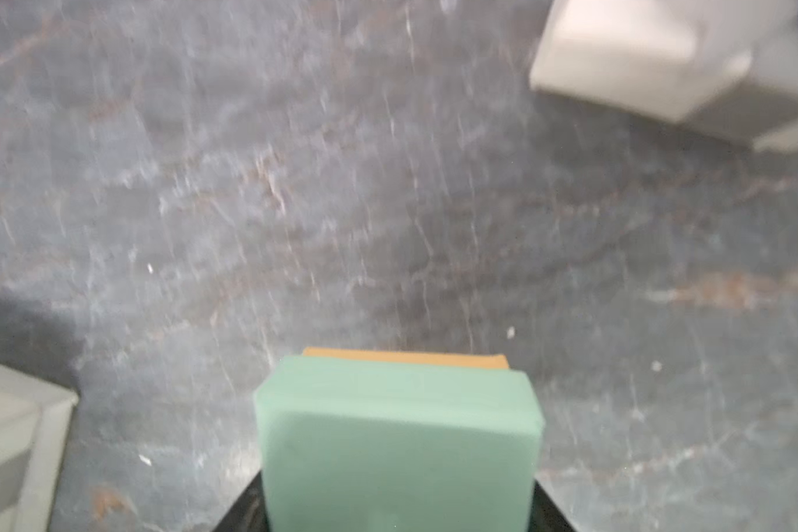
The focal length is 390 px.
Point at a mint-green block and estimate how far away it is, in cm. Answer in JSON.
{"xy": [399, 450], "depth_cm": 6.9}
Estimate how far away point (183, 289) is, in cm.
15.1
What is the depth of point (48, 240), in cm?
15.8
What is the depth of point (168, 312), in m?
0.15
